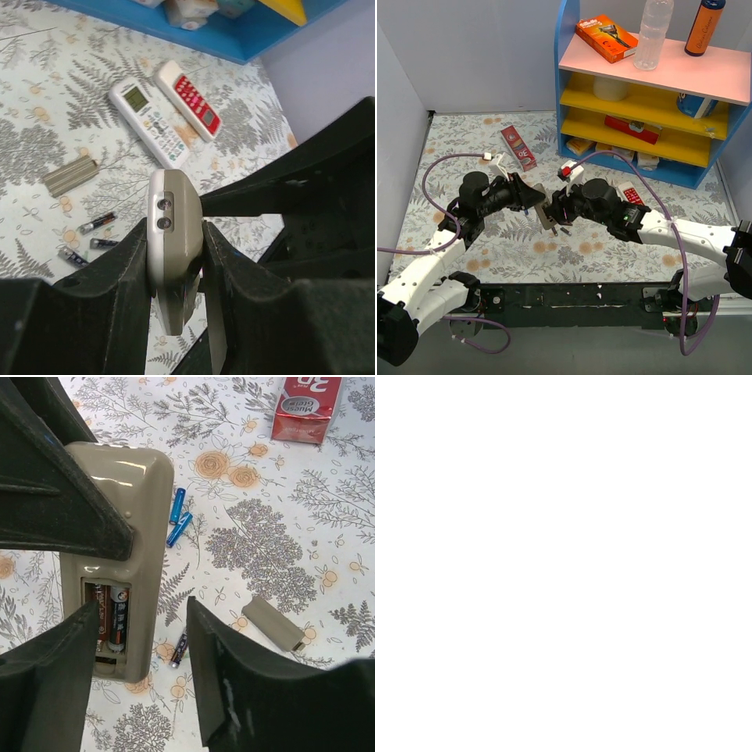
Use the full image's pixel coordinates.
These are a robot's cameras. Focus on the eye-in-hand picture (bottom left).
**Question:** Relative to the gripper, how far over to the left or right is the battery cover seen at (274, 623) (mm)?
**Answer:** 123 mm right.

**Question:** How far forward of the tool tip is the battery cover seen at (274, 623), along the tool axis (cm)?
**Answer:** Around 6.5 cm.

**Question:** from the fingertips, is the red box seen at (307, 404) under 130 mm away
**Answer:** No.

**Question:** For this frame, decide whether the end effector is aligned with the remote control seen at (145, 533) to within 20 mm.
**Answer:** No.

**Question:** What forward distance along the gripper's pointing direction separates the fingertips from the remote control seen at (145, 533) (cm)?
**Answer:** Around 1.1 cm.

